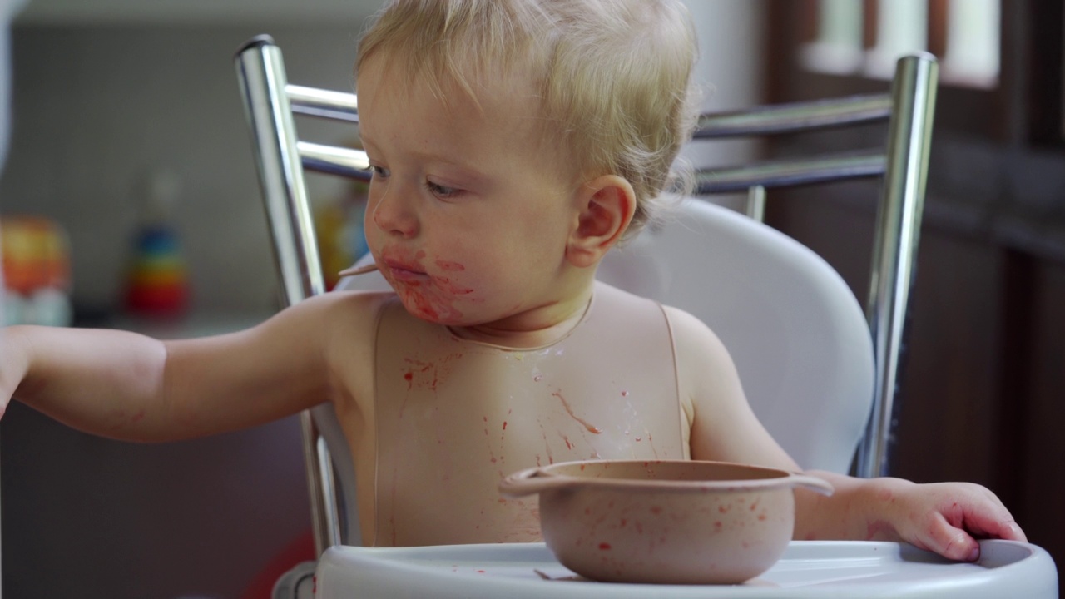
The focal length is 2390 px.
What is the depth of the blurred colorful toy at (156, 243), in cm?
337.3
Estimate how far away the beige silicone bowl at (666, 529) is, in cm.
115.0
